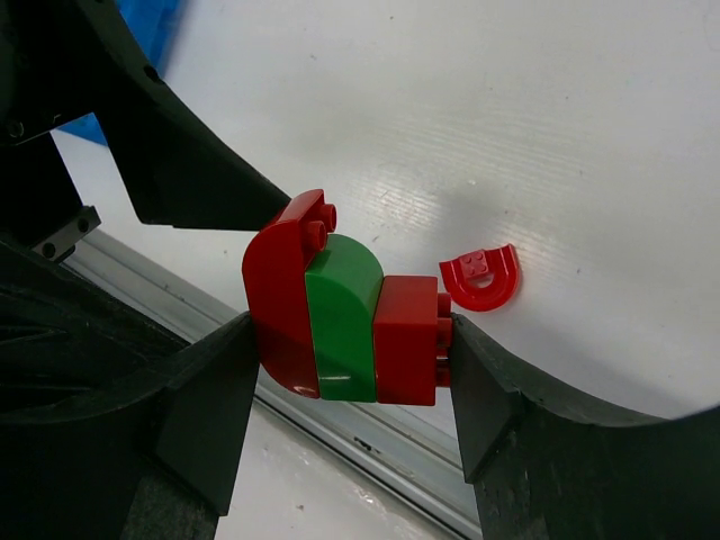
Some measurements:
**Is point (314, 248) farther from the camera than the white table at (505, 113)?
1: No
2: Yes**
1

**Is point (233, 336) farther from the camera than point (534, 260)?
1: Yes
2: No**
2

**Is point (231, 404) farther from the camera than point (558, 87)?
1: Yes
2: No**
2

**Is point (538, 384) farther from the camera than point (350, 273)?
1: No
2: Yes**
1

**How far is the white table at (505, 113) away from point (350, 273)?
1: 12.6cm
2: 22.5cm
3: 7.0cm
4: 3.9cm**
2

